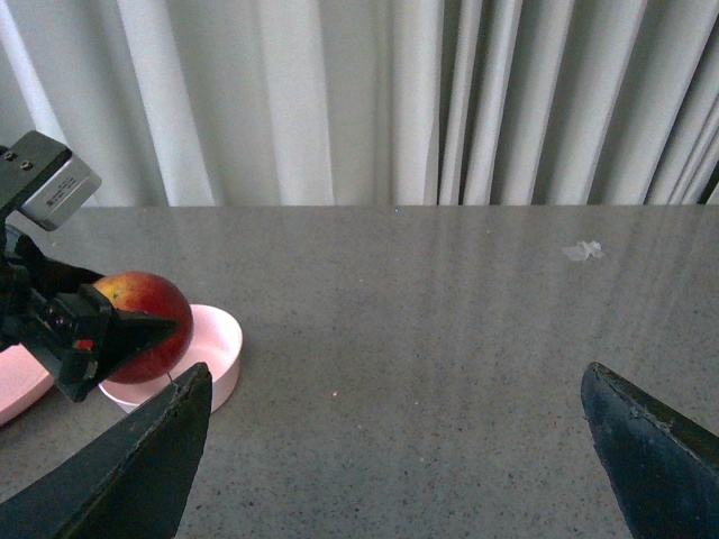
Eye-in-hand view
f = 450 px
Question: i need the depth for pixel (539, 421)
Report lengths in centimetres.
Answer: 37.0 centimetres

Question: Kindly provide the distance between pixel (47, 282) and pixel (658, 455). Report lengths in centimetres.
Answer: 30.4 centimetres

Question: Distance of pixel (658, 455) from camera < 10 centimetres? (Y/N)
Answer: Y

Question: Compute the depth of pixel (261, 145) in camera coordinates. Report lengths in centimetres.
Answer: 68.7 centimetres

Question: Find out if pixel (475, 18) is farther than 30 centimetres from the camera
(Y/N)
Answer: Y

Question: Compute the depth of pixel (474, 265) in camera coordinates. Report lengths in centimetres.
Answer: 56.9 centimetres

